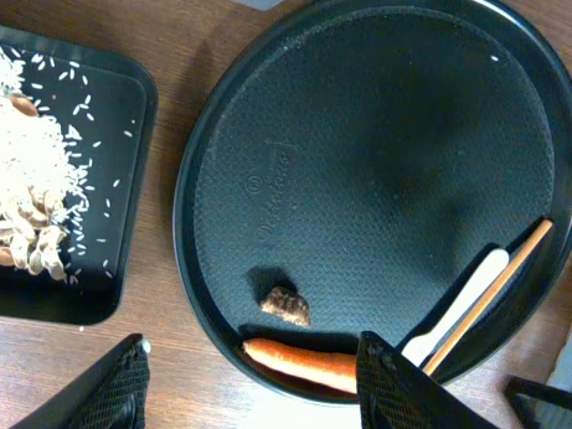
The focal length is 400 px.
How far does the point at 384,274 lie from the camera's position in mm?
371

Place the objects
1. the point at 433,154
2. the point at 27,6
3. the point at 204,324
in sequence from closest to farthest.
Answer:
the point at 27,6 → the point at 204,324 → the point at 433,154

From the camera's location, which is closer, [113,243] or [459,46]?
[113,243]

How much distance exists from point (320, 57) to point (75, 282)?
25.5cm

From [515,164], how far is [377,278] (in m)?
0.160

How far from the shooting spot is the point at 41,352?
0.313m

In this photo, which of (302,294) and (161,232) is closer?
(161,232)

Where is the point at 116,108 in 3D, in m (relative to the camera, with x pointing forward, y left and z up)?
(0.278, 0.121, 0.076)

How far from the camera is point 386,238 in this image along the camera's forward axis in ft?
1.186

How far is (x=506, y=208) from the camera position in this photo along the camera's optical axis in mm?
385

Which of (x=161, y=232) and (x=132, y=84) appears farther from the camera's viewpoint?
(x=161, y=232)

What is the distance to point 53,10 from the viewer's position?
0.255 meters

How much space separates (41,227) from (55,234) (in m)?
0.011

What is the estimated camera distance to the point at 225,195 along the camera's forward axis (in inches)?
12.35

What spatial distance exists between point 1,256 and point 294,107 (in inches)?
9.61

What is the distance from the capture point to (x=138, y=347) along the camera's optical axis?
86 millimetres

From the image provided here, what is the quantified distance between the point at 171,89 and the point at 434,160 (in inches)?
8.82

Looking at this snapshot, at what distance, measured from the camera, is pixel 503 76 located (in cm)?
34.7

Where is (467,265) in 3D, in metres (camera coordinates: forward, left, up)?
(0.391, -0.169, -0.048)

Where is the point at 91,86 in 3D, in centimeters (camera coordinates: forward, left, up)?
(27.0, 13.6, 9.0)

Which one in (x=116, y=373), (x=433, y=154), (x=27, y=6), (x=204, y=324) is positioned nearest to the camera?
(x=116, y=373)

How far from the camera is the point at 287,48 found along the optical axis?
293 millimetres

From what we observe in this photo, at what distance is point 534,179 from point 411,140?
13.3cm
